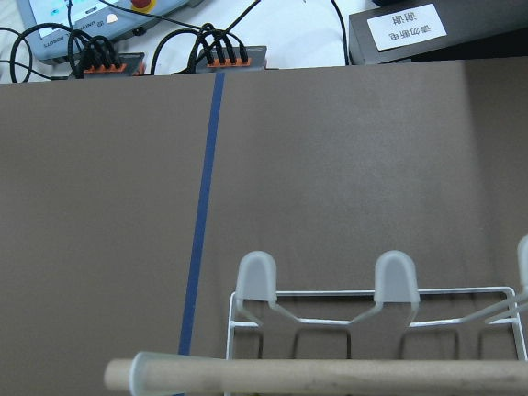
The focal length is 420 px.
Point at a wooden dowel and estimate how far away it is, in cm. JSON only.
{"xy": [182, 374], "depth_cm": 18.4}
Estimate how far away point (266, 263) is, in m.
0.212
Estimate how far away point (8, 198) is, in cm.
43.1
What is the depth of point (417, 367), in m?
0.173
